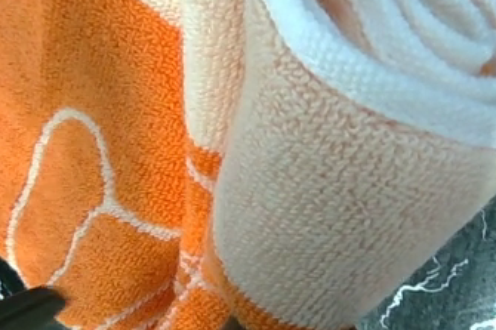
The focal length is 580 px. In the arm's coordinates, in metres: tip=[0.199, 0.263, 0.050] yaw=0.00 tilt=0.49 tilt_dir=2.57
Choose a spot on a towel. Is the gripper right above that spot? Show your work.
Towel: at (209, 99)
Where the gripper would land: (345, 227)
Error right in the picture: about -0.012 m
Error up in the picture: about 0.058 m
Picture right, in the arm's axes = (cos(yaw), sin(yaw)) = (cos(0.00), sin(0.00)) = (1.000, 0.000)
Picture up, in the arm's axes = (-sin(yaw), cos(yaw)) = (0.000, 1.000)
Move = error right * picture right + error up * picture up = -0.012 * (1.000, 0.000) + 0.058 * (0.000, 1.000) = (-0.012, 0.058) m
Goal = tip + move = (0.199, 0.263) + (-0.012, 0.058) = (0.187, 0.321) m
Distance to move = sqrt((-0.012)^2 + 0.058^2) = 0.059 m
Lined up (within 0.02 m)? 0.059 >= 0.02, so no
